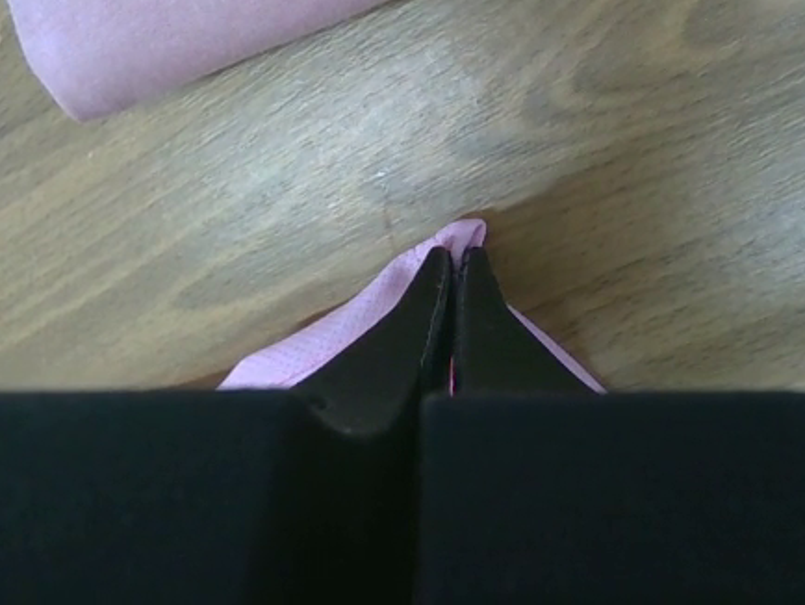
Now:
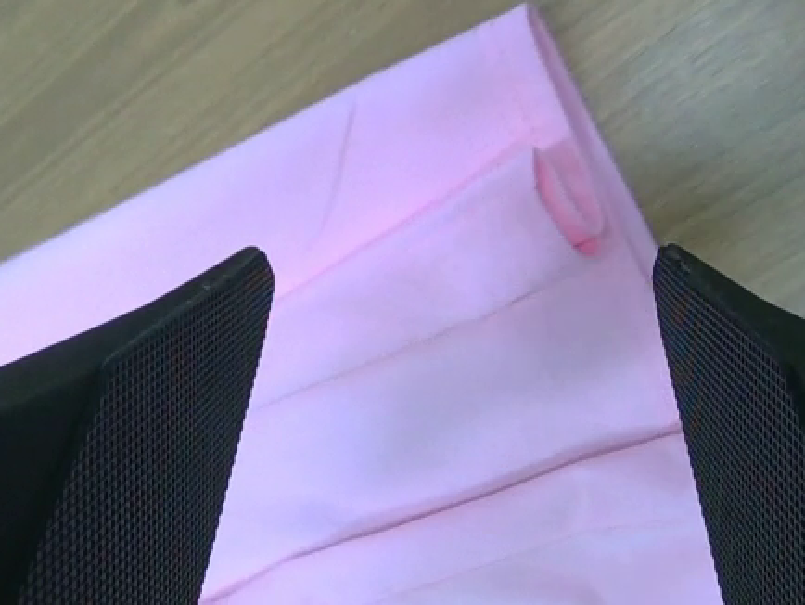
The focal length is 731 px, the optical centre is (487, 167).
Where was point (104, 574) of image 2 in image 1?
on the gripper
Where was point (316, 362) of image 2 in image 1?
out of view
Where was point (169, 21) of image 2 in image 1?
[163, 324]
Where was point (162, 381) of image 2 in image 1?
on the gripper
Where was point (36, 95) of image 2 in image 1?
out of view
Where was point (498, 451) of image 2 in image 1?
out of view
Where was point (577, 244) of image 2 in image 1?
out of view
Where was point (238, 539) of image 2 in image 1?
out of view
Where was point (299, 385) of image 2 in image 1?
out of view
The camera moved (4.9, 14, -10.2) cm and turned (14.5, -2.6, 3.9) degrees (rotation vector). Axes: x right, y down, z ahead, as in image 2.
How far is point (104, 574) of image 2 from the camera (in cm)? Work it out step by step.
Same point in image 1: it moves with the camera, so can't triangulate
Depth by eye ~ 8.6 cm
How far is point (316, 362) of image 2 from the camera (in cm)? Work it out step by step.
Same point in image 1: out of view, so can't triangulate
Depth by eye ~ 25.0 cm
